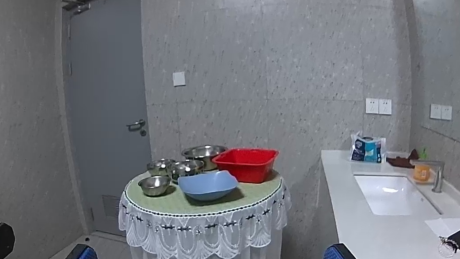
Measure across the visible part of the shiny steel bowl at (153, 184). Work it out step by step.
True size ≈ 9.8 cm
Edges: (139, 186), (168, 186)
Apparent size = 168 - 139 = 29 px
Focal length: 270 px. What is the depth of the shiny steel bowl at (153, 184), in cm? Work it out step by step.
Depth = focal length · true size / apparent size = 270 · 9.8 / 29 = 91.2 cm
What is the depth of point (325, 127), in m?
1.478
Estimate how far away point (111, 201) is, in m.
2.220
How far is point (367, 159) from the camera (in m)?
1.283
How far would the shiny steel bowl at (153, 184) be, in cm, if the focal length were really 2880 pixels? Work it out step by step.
Depth = focal length · true size / apparent size = 2880 · 9.8 / 29 = 973.2 cm
